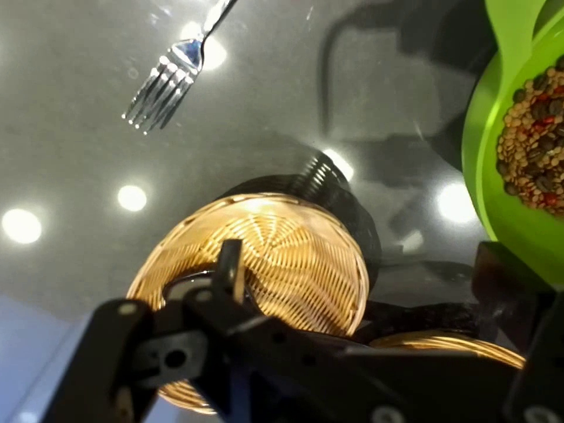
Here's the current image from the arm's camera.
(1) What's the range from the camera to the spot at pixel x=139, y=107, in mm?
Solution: ~313 millimeters
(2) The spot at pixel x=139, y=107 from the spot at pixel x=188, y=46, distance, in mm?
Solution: ~59 millimeters
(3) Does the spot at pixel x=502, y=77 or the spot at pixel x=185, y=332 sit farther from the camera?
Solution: the spot at pixel x=502, y=77
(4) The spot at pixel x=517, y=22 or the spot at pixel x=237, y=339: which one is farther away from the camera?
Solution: the spot at pixel x=517, y=22
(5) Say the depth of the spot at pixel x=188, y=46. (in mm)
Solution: ~288 millimeters
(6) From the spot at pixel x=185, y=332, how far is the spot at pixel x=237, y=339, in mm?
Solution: ~24 millimeters
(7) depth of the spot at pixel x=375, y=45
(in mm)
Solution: ~282 millimeters
